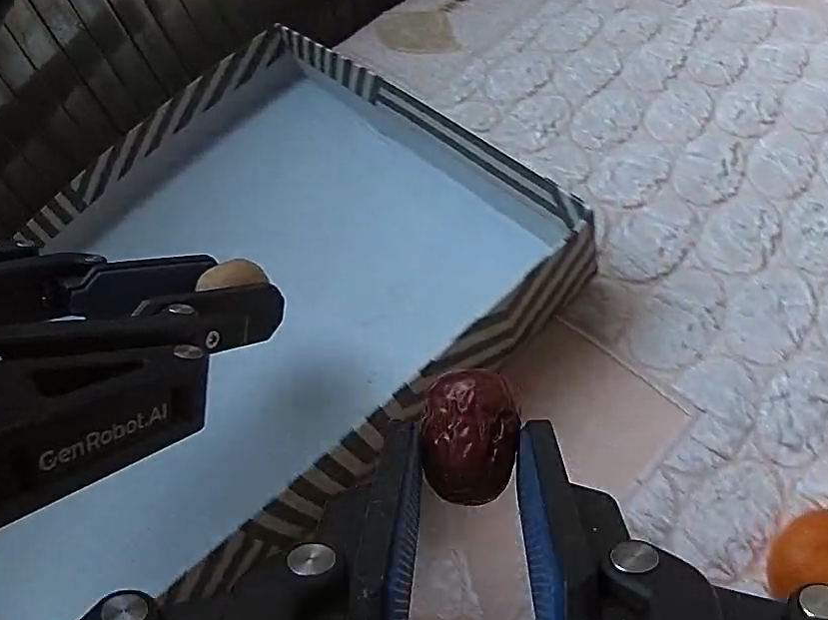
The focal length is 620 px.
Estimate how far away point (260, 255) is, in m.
0.264
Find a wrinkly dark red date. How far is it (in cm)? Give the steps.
Location: (469, 447)
Edges: (457, 504), (480, 369)
Apparent size = √((480 − 457)² + (504 − 369)²) = 137 px
True size ≈ 2.8 cm
Distance = focal length × true size / apparent size = 620 × 2.8 / 137 = 12.7 cm
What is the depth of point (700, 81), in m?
0.272
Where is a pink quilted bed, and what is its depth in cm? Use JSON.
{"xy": [800, 196], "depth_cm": 22.6}
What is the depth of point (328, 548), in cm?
8.1
